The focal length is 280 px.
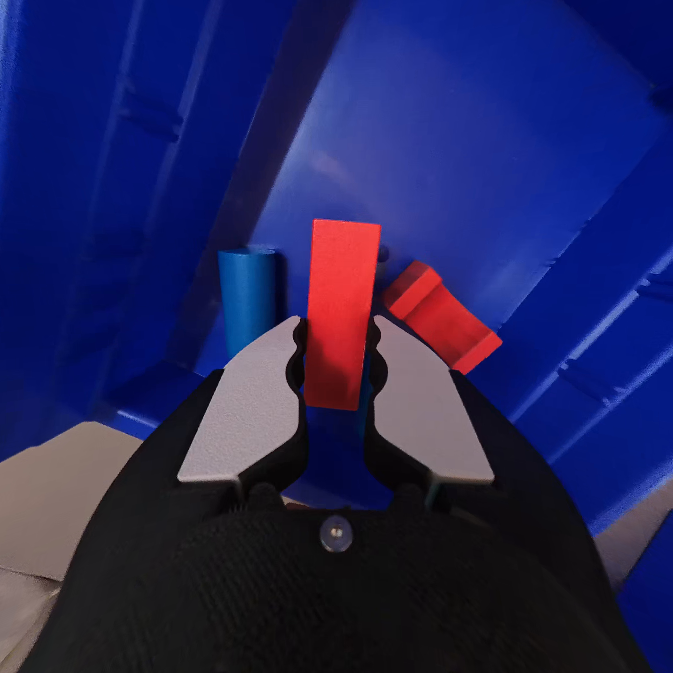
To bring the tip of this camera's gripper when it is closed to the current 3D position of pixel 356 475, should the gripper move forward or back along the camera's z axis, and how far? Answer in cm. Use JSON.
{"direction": "forward", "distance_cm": 4.9}

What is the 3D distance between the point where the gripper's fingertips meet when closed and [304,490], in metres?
0.106

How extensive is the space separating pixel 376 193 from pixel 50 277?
5.62 inches

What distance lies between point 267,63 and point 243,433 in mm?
160

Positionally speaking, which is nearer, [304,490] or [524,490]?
[524,490]

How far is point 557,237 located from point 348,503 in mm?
201

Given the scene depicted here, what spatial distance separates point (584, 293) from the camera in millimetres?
143

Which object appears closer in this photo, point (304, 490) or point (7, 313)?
point (7, 313)

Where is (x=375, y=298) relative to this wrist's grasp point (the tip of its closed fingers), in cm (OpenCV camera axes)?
(2.4, -1.6, 3.1)

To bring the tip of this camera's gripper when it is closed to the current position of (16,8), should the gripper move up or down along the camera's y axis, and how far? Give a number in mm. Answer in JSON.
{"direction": "up", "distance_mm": 55}

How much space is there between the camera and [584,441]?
11.9 centimetres

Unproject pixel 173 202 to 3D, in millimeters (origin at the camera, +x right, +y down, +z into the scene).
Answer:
(-70, -57, 121)

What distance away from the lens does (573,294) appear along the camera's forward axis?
0.148m

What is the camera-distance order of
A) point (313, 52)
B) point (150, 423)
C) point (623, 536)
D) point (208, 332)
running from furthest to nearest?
point (623, 536)
point (208, 332)
point (150, 423)
point (313, 52)

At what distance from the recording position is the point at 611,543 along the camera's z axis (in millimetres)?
267

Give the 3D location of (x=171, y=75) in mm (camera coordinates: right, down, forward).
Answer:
(-52, -83, 90)

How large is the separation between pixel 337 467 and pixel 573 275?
18.1 centimetres

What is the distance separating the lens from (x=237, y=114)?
0.129m

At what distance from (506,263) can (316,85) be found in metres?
0.139

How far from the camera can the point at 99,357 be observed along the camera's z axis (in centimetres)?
12.9

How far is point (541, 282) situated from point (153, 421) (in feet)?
0.776

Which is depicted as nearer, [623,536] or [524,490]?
[524,490]

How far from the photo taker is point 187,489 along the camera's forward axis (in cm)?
6.1

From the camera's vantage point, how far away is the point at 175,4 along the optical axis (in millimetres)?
79

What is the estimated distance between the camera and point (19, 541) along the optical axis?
10.28 inches

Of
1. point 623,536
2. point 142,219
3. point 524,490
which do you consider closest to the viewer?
point 524,490

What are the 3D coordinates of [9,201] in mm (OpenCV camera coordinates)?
(-80, -33, 69)
